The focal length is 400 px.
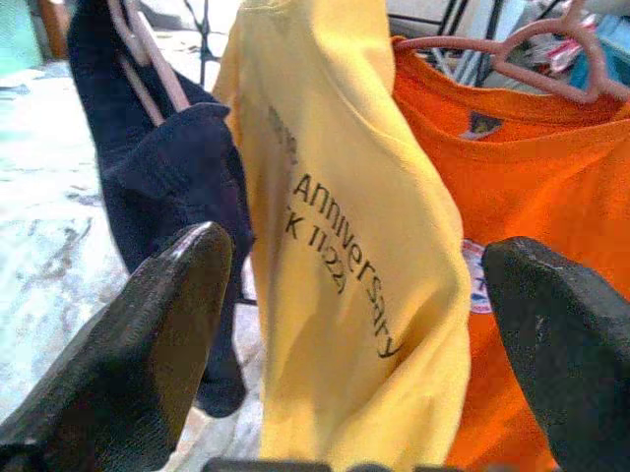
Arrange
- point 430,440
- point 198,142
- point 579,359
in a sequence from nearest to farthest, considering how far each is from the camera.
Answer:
point 579,359 < point 430,440 < point 198,142

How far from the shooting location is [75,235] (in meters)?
1.108

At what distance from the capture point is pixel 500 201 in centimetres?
27.7

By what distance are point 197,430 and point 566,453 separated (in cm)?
87.6

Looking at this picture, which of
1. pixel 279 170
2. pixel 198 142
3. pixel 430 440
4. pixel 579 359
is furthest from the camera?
pixel 279 170

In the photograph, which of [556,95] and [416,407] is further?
[556,95]

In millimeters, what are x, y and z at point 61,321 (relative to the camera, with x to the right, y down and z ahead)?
(-581, 199, 931)

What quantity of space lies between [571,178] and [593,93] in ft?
0.166

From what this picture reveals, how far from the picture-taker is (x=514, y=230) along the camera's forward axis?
0.278m

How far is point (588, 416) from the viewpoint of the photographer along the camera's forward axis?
68mm

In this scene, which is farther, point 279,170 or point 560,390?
point 279,170

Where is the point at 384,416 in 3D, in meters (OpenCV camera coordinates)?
(0.032, 0.085, 0.189)

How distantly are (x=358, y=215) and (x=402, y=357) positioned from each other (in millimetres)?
85

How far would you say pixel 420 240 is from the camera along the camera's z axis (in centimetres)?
18.8

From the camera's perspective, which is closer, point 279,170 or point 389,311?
point 389,311

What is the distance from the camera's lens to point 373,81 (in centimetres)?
19.9

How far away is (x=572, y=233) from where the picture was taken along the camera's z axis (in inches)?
10.54

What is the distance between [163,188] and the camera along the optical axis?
0.246 m

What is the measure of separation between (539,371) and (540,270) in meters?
0.020

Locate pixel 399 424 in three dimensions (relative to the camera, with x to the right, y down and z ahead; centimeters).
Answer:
(3.9, 8.8, 18.7)

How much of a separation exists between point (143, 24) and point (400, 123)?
0.187 meters

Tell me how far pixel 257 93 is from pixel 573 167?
0.802 feet

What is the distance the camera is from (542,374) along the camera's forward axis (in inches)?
3.13
